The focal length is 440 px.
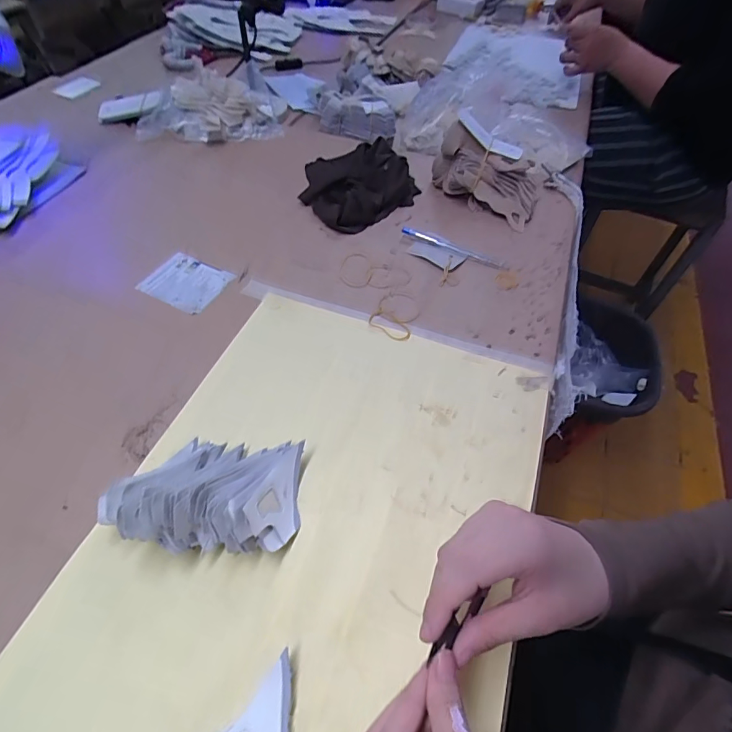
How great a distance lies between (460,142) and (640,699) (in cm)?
60.1

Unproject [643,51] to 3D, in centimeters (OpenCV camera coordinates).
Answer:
(57.1, -64.8, 90.0)

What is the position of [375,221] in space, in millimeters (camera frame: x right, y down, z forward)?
(13, -192, 581)

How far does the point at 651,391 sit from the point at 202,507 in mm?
917

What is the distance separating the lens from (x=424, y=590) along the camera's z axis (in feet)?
1.044

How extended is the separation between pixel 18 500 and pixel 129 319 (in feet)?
0.651

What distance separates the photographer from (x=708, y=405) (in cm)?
130.3

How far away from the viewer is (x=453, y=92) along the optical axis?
0.704 meters

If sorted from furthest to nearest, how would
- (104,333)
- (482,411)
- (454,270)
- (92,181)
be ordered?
(92,181) > (454,270) > (104,333) > (482,411)

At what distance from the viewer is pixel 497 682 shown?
288 millimetres

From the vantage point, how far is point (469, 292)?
49.8 centimetres

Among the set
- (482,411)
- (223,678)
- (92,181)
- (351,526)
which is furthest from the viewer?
(92,181)

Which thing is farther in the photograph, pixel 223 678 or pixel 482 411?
pixel 482 411

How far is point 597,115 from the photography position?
1006 millimetres

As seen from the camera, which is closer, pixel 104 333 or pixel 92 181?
pixel 104 333

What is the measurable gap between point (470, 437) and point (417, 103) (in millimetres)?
640

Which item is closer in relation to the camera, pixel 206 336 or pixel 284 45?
pixel 206 336

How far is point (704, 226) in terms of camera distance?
3.572ft

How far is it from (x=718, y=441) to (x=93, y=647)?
4.885 ft

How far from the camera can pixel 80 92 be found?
792 millimetres

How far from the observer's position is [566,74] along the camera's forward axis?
920 mm

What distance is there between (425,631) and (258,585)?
140 mm

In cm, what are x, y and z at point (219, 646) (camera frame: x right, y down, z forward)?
(-9.9, 19.0, 29.7)
